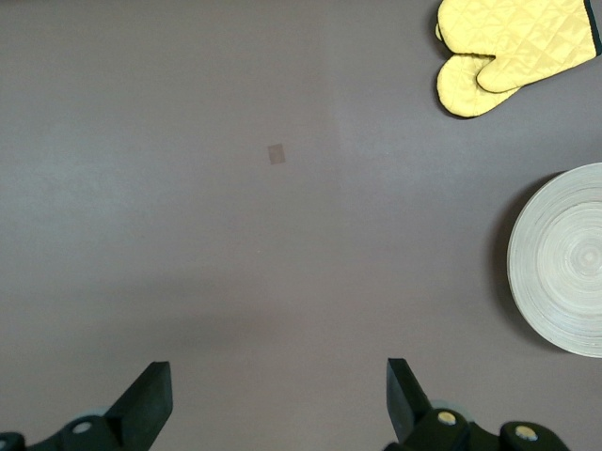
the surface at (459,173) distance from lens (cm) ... 58.0
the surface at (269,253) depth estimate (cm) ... 58.5
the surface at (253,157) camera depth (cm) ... 57.7
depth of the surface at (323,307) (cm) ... 59.0
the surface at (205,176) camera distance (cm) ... 57.9
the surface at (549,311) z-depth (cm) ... 56.5
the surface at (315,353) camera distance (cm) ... 59.4
